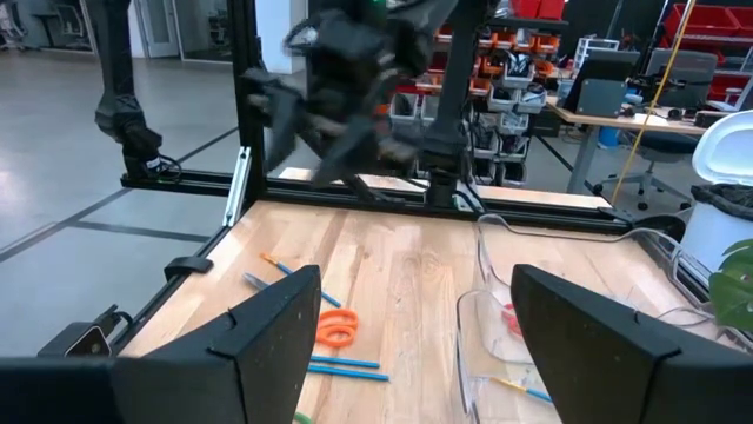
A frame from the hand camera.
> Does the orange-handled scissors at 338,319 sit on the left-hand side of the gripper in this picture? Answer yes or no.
Yes.
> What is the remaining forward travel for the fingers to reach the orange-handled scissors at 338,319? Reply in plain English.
0.296 m forward.
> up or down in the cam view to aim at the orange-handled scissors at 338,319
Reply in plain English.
Down, in the image.
